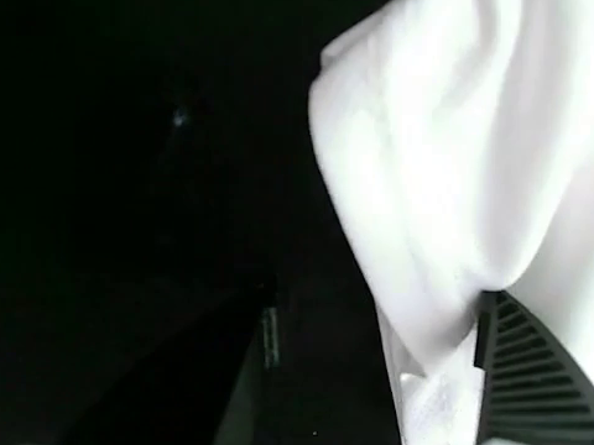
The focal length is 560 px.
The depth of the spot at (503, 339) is 10.5 cm.
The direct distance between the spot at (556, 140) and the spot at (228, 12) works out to 6.4 cm.
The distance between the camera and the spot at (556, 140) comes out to 10.2 cm.
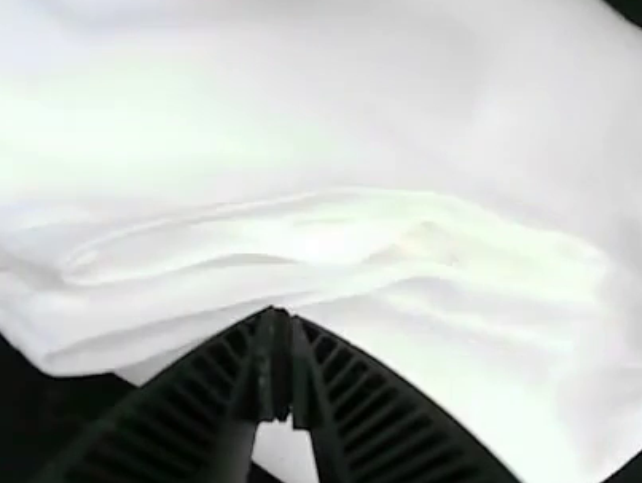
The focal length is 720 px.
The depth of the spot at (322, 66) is 16.2 cm.
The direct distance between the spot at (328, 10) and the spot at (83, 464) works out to 11.0 cm.
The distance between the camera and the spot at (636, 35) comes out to 15.9 cm.
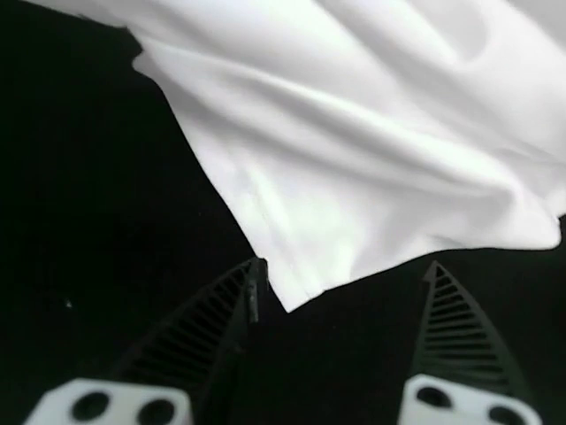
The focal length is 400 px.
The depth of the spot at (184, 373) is 8.7 cm.
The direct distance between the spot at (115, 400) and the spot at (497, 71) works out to 15.0 cm.
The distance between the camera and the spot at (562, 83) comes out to 14.1 cm.
